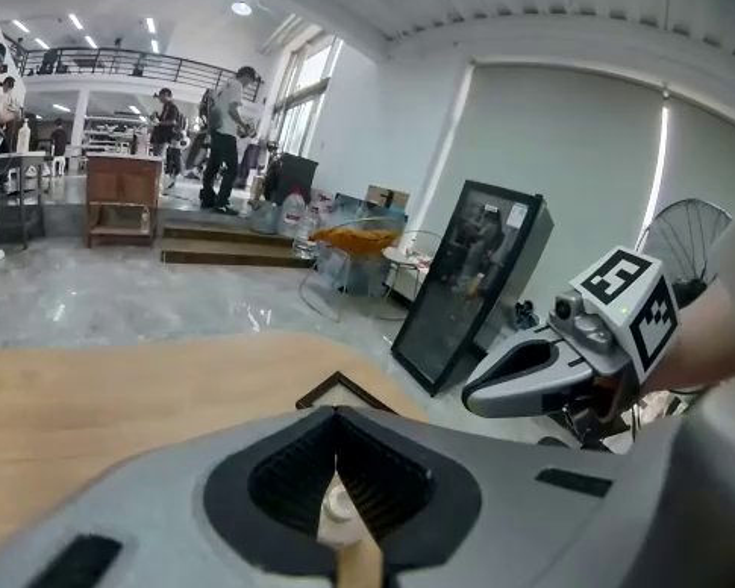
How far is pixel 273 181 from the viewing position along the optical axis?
2.464 metres

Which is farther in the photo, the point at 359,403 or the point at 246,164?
the point at 246,164

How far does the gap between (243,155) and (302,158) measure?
4168 millimetres

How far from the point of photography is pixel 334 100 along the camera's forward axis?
9.450 feet

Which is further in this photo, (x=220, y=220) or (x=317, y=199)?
(x=317, y=199)

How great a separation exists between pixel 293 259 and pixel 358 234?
1017mm

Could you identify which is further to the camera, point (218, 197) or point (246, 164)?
point (246, 164)

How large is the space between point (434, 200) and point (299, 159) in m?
1.700

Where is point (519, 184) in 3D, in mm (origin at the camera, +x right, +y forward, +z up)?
(1268, 1648, 886)

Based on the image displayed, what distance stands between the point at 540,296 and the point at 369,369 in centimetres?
177.6

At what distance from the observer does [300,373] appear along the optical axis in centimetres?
38.8

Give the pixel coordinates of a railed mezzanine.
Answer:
[134, 61]

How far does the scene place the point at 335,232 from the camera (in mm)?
1326

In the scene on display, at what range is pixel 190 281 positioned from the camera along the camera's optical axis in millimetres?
1272

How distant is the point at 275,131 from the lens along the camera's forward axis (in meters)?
4.903

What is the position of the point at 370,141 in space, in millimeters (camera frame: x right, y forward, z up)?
(83, 2458, 1823)

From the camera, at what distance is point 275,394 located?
0.327 meters

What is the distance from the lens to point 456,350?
1.105m
